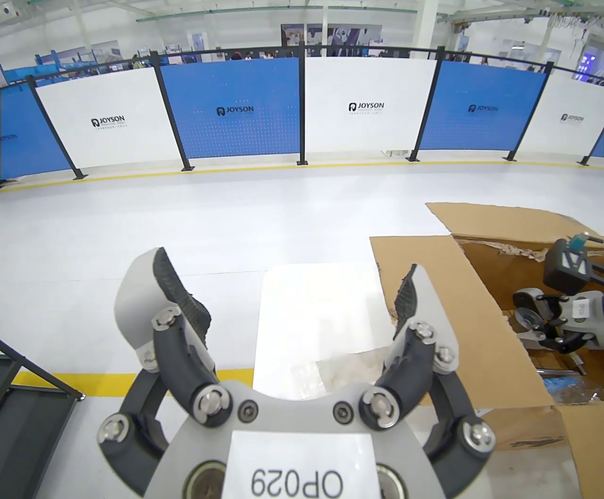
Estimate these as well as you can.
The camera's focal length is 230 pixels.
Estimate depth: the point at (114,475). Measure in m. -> 0.69
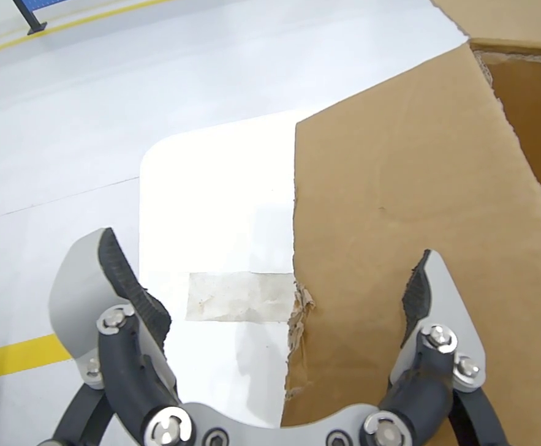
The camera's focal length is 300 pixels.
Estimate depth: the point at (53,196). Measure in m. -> 1.22
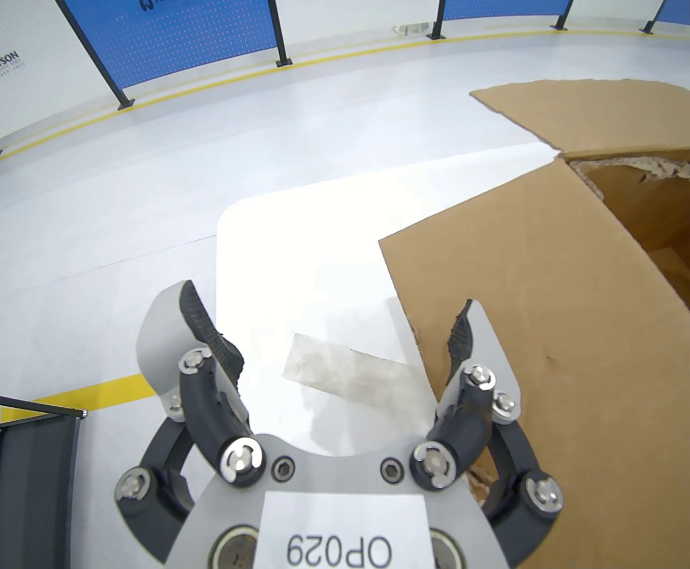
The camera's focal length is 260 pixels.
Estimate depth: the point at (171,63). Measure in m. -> 1.96
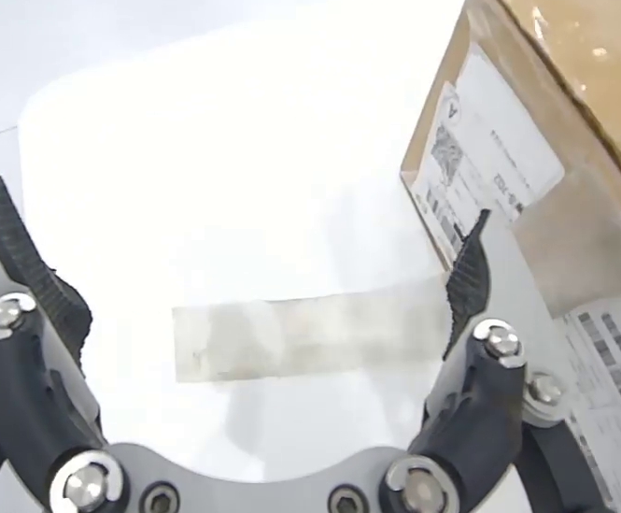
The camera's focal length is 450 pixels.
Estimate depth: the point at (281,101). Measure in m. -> 0.36
